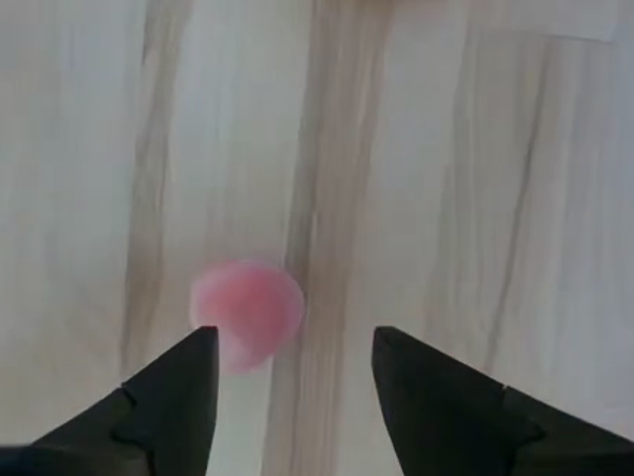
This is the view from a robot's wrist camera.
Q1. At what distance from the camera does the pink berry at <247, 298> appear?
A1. roughly 145 millimeters

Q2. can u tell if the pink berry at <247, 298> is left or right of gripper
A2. left

